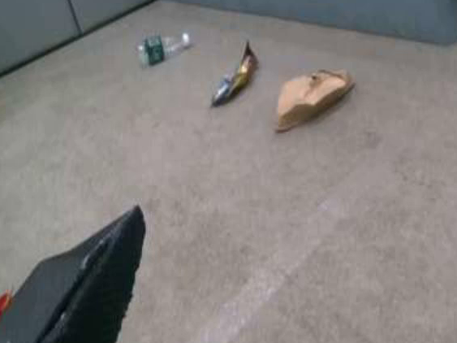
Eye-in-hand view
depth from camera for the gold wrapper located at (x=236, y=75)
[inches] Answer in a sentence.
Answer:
Relative to the camera, the gold wrapper located at (x=236, y=75) sits at a depth of 37.0 in.
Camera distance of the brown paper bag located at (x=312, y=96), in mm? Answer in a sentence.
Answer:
The camera is separated from the brown paper bag located at (x=312, y=96) by 795 mm.
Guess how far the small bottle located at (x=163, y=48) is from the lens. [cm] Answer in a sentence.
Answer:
From the viewpoint of this photo, the small bottle located at (x=163, y=48) is 124.3 cm away.
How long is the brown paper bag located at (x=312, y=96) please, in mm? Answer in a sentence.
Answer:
The longest measurement of the brown paper bag located at (x=312, y=96) is around 172 mm.
